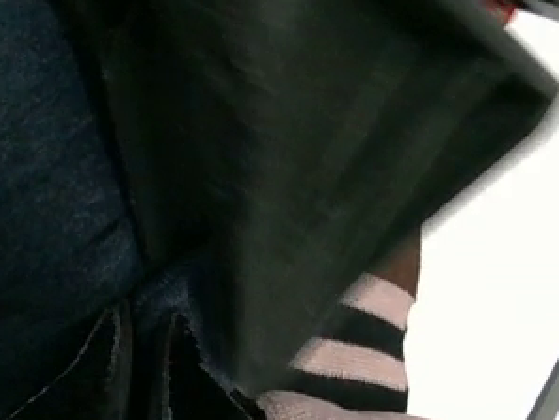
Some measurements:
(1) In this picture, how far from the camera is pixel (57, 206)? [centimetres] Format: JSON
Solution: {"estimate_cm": 14.4}
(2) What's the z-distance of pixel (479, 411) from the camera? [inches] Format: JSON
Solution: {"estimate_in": 10.9}
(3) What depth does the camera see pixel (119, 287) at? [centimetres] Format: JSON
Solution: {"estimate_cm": 14.9}
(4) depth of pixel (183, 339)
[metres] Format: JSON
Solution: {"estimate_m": 0.121}
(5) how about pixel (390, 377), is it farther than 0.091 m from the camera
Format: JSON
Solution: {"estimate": true}
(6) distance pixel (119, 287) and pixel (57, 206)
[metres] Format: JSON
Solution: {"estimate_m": 0.021}
